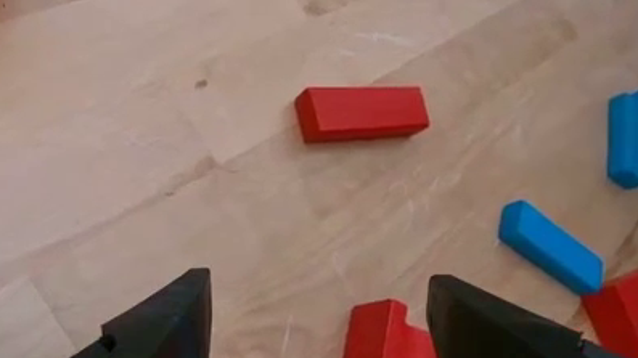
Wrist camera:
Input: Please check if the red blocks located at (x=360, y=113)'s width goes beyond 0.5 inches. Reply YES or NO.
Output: YES
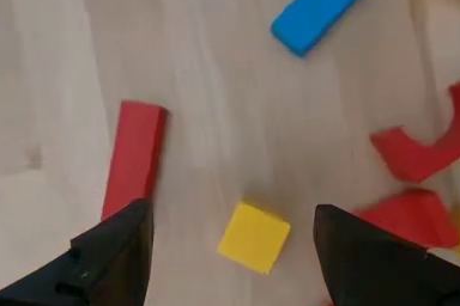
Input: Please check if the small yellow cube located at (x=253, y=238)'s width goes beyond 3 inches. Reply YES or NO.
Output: NO
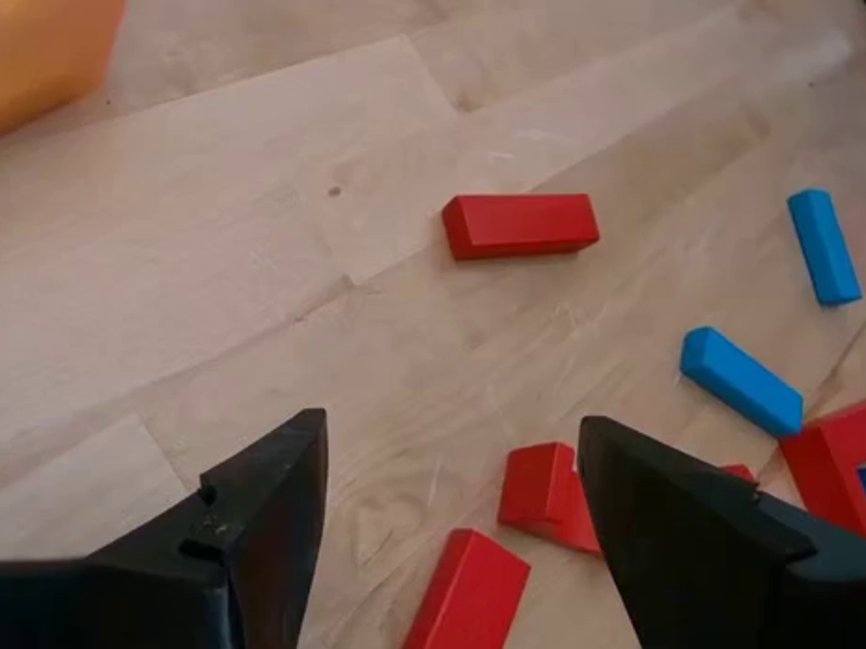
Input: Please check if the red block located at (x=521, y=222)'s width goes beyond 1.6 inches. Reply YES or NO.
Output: NO
